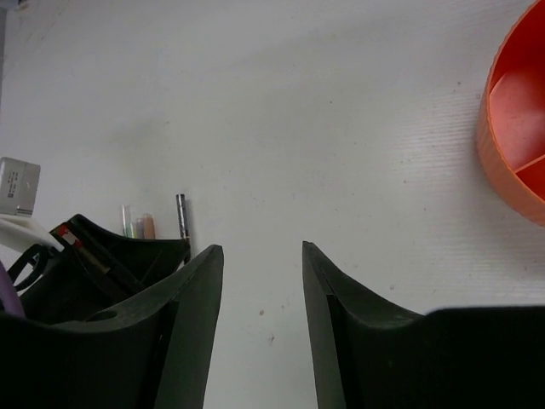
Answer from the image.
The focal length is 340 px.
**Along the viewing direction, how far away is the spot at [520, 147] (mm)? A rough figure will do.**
Approx. 242 mm

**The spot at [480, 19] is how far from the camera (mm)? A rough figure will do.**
Approx. 269 mm

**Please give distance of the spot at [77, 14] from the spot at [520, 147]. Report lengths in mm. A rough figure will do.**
Approx. 614 mm

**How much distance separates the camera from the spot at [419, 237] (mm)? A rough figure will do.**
Approx. 277 mm

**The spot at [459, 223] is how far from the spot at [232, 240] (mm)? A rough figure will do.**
Approx. 213 mm

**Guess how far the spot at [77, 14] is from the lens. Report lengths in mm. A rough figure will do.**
Approx. 516 mm

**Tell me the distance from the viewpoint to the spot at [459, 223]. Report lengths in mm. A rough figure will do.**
Approx. 265 mm

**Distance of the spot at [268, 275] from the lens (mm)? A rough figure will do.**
Approx. 335 mm

